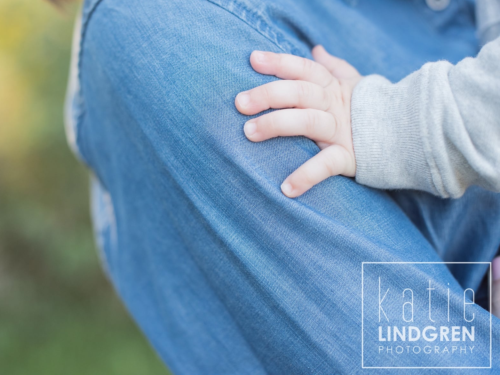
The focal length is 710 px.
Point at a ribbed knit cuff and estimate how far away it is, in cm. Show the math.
Position in the image: (388, 136)
Opposite edges: (373, 75), (401, 187)
Size in the image = √((401 - 373)² + (187 - 75)²) = 115 px
Real size ≈ 5.5 cm
Depth = focal length · real size / size in the image = 710 · 5.5 / 115 = 34.0 cm
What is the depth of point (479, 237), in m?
0.365
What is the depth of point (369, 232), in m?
0.326
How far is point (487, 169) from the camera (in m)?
0.316
